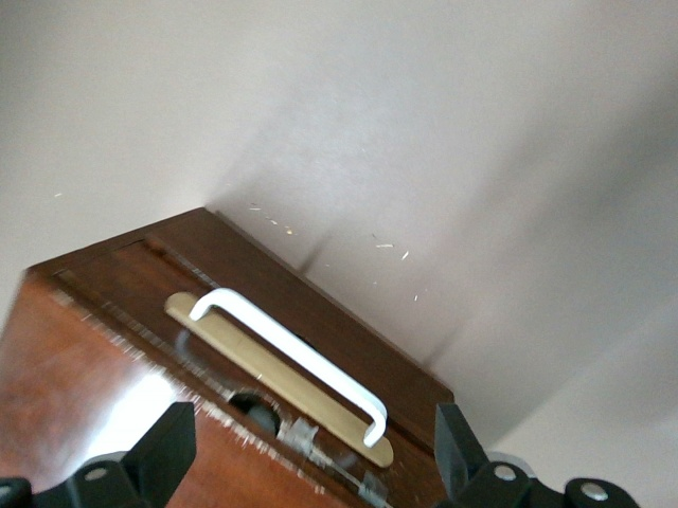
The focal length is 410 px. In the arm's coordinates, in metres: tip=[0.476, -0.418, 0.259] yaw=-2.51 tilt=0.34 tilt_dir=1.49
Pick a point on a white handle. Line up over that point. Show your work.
White handle: at (229, 301)
Spot straight below the gripper: (391, 231)
Error right in the picture: about -0.098 m
Error up in the picture: about -0.012 m
Picture right, in the arm's axes = (cos(yaw), sin(yaw)) = (cos(-2.51), sin(-2.51)) = (-0.807, -0.590)
Picture up, in the arm's axes = (-sin(yaw), cos(yaw)) = (0.590, -0.807)
Move = error right * picture right + error up * picture up = -0.098 * (-0.807, -0.590) + (-0.012) * (0.590, -0.807) = (0.072, 0.068) m
New position = tip + move = (0.476, -0.418) + (0.072, 0.068) = (0.548, -0.350) m
Length of the move = sqrt(0.072^2 + 0.068^2) = 0.099 m
Lined up before the move (within 0.02 m)? 0.099 >= 0.02, so no
